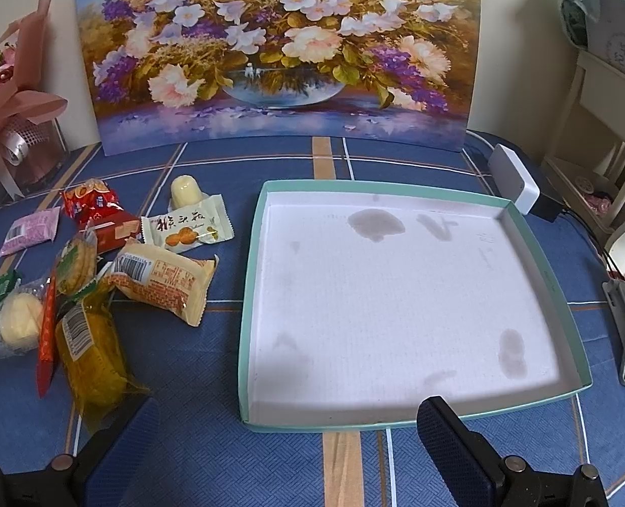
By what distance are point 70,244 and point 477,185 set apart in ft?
1.551

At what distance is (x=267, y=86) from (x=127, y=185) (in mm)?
234

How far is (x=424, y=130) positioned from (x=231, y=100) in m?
0.282

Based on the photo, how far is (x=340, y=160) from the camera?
39.1 cm

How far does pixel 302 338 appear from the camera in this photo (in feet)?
0.719

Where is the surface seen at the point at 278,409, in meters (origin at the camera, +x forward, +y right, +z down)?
(0.182, -0.021, 0.101)

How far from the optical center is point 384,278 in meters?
0.259

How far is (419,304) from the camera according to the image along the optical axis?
9.56 inches

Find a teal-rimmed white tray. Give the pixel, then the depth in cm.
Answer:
(250, 304), 21.2 cm

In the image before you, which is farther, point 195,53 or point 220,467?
point 195,53

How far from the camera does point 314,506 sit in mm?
141

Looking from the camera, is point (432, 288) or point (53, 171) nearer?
point (432, 288)

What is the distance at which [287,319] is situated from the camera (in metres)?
0.230

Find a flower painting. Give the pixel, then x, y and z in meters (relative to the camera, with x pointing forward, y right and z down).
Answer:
(276, 42), at (0.349, -0.040, -0.291)

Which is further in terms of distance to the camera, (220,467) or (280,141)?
(280,141)

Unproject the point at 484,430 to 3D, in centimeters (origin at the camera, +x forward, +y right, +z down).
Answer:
(17.4, 13.0, 12.1)

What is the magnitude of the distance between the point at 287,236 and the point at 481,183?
292mm

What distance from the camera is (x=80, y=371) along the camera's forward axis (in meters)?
0.155

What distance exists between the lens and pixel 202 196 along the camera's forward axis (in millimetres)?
318

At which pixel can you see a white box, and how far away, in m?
[514, 185], 0.341 m
